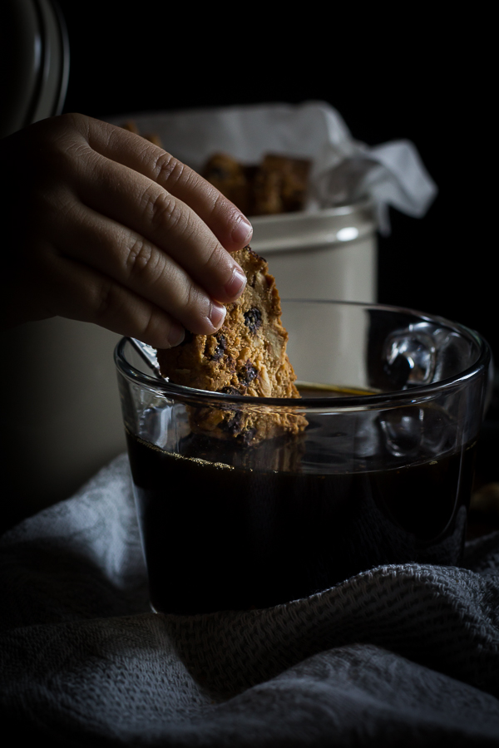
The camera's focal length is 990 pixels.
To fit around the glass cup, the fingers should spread 9.7 centimeters.
